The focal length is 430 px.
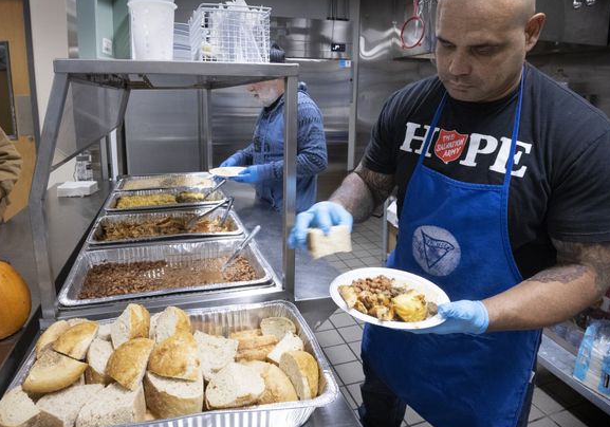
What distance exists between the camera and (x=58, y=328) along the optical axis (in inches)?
44.9

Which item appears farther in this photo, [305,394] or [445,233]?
[445,233]

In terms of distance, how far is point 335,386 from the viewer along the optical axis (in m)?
1.10

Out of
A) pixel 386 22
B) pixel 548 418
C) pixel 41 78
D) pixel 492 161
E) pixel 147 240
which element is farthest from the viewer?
pixel 386 22

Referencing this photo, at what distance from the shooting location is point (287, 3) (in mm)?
5945

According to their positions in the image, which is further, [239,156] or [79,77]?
[239,156]

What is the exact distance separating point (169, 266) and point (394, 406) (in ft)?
3.80

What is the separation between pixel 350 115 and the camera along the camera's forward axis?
6.62 meters

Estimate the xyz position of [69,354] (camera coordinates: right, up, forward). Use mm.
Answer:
(-580, -347, 1038)

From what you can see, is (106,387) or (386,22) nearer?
(106,387)

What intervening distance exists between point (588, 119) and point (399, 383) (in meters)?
1.08

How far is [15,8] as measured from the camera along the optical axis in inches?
159

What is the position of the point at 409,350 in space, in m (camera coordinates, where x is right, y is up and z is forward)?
(0.37, -0.49, 1.60)

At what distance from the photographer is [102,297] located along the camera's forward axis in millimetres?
1422

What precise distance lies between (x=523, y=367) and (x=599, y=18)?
3.80 m

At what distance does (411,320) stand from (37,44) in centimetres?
462

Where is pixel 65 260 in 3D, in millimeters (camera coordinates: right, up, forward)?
(-990, -194, 1728)

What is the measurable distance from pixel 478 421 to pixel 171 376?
3.36 feet

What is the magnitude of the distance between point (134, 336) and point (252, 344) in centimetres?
32

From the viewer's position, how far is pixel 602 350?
244 centimetres

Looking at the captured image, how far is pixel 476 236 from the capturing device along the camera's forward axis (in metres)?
1.37

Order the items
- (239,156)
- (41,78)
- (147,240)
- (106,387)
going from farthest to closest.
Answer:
(41,78) → (239,156) → (147,240) → (106,387)

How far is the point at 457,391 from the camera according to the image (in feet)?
4.89
